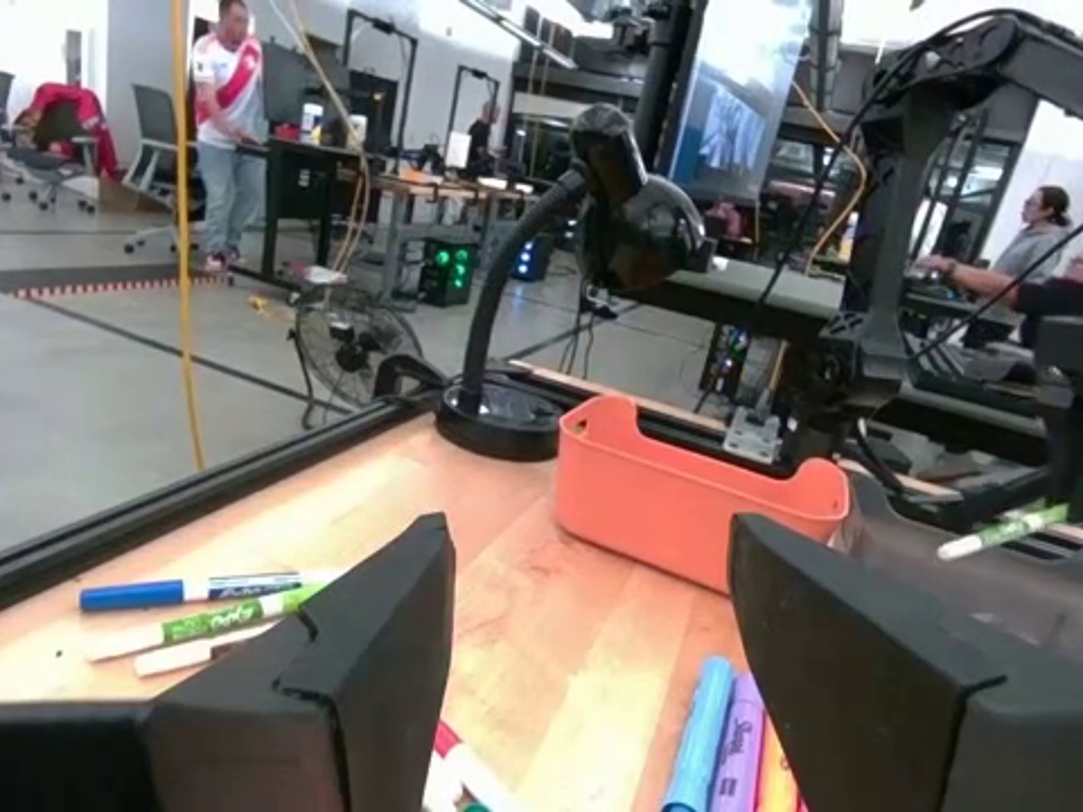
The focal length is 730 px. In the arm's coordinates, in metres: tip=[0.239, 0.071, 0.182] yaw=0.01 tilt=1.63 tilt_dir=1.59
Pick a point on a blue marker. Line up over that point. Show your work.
Blue marker: pixel (696, 768)
Spot straight below the gripper: below the picture
Error right in the picture ≈ 0.106 m
Error up in the picture ≈ 0.167 m
Picture right, in the arm's axes = (cos(yaw), sin(yaw)) = (cos(0.01), sin(0.01)) = (1.000, 0.010)
Picture up, in the arm's axes = (-sin(yaw), cos(yaw)) = (-0.010, 1.000)
Move = error right × picture right + error up × picture up = 0.106 × (1.000, 0.010) + 0.167 × (-0.010, 1.000) = (0.104, 0.168) m
Target = tip + move = (0.239, 0.071) + (0.104, 0.168) = (0.343, 0.239) m
Distance to move = √(0.104² + 0.168²) = 0.198 m
Lined up before the move (within 0.02 m)? 0.198 ≥ 0.02, so no
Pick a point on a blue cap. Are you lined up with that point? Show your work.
Blue cap: pixel (134, 596)
Spot straight below the gripper: below the picture
Error right in the picture ≈ -0.172 m
Error up in the picture ≈ 0.225 m
Picture right, in the arm's axes = (cos(yaw), sin(yaw)) = (cos(0.01), sin(0.01)) = (1.000, 0.010)
Picture up, in the arm's axes = (-sin(yaw), cos(yaw)) = (-0.010, 1.000)
Move = error right × picture right + error up × picture up = -0.172 × (1.000, 0.010) + 0.225 × (-0.010, 1.000) = (-0.174, 0.223) m
Target = tip + move = (0.239, 0.071) + (-0.174, 0.223) = (0.065, 0.294) m
Distance to move = √((-0.174)² + 0.223²) = 0.283 m
Lined up (within 0.02 m)? 0.283 ≥ 0.02, so no
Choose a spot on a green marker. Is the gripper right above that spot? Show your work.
Green marker: pixel (188, 628)
Spot straight below the gripper: below the picture
Error right in the picture ≈ -0.138 m
Error up in the picture ≈ 0.209 m
Picture right, in the arm's axes = (cos(yaw), sin(yaw)) = (cos(0.01), sin(0.01)) = (1.000, 0.010)
Picture up, in the arm's axes = (-sin(yaw), cos(yaw)) = (-0.010, 1.000)
Move = error right × picture right + error up × picture up = -0.138 × (1.000, 0.010) + 0.209 × (-0.010, 1.000) = (-0.140, 0.208) m
Target = tip + move = (0.239, 0.071) + (-0.140, 0.208) = (0.099, 0.279) m
Distance to move = √((-0.140)² + 0.208²) = 0.251 m
Lined up (within 0.02 m)? 0.251 ≥ 0.02, so no
